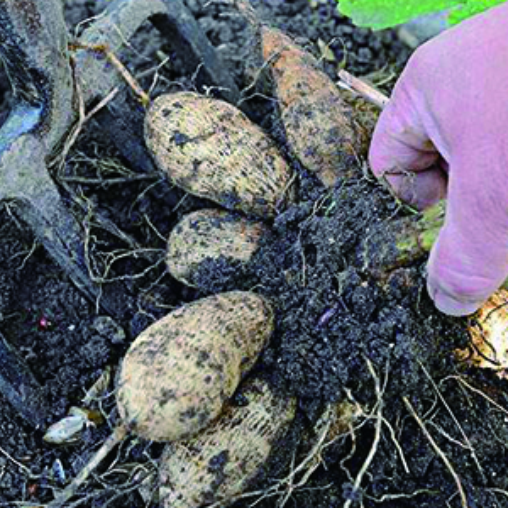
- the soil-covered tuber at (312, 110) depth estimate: 81 centimetres
